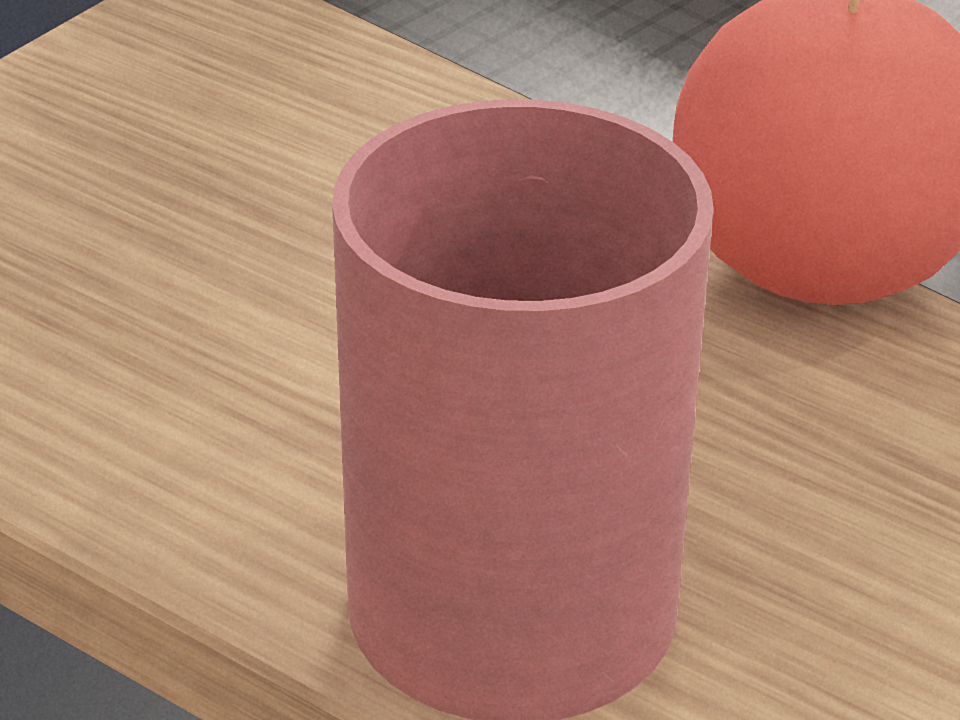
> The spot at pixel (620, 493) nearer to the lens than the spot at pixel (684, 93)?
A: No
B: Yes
B
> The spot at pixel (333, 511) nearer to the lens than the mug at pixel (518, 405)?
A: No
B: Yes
A
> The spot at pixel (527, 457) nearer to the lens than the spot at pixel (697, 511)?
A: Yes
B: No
A
